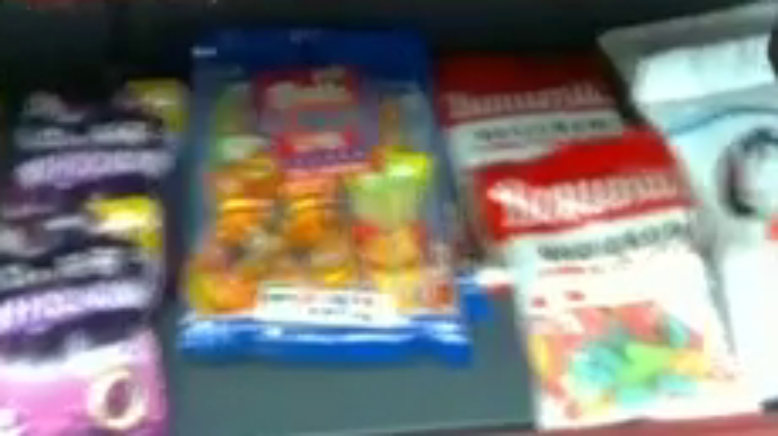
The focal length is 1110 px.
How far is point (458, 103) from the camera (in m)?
0.710
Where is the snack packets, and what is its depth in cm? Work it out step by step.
Location: (309, 204)
Opposite edges: (189, 193), (453, 197)
Size in the image = √((453 − 189)² + (197 − 193)²) = 264 px
Real size ≈ 15.6 cm
Distance from the camera = focal length × real size ÷ size in the image = 1110 × 15.6 ÷ 264 = 65.6 cm
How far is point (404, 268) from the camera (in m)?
0.625
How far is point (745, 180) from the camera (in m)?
0.656
